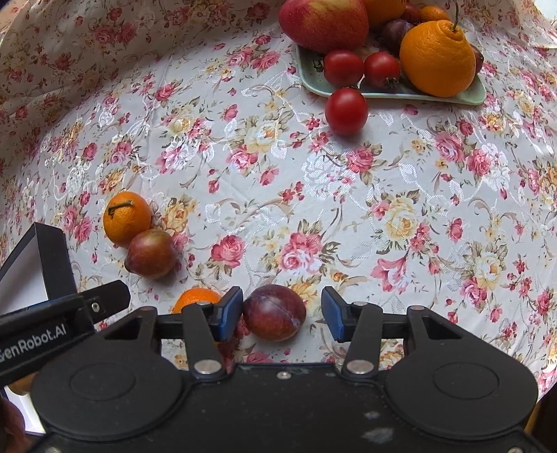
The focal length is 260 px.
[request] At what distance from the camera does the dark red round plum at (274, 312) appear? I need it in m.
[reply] 0.124m
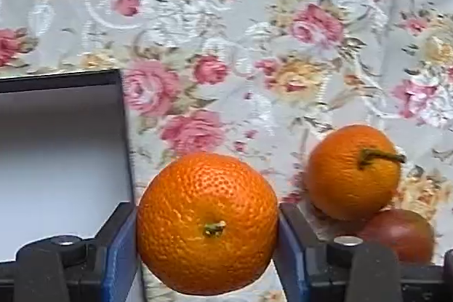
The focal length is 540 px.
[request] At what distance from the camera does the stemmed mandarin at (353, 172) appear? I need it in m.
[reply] 0.220m
